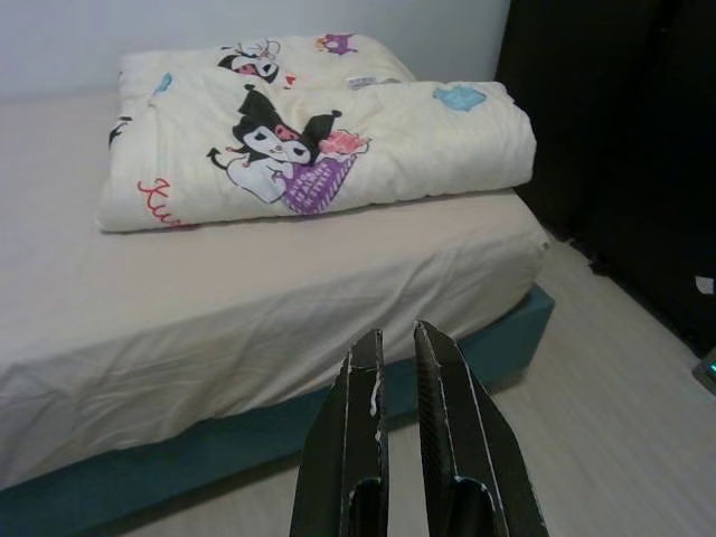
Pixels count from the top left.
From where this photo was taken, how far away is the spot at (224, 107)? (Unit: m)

Depth: 0.729 meters.

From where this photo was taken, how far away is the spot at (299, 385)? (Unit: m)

Depth: 0.646 meters.

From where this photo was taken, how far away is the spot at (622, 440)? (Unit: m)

Depth: 0.970 meters.

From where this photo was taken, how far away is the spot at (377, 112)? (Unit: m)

Depth: 0.759 meters.

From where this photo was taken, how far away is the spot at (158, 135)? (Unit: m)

Depth: 0.672 meters.

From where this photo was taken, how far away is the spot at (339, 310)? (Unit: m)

Depth: 0.601 meters.

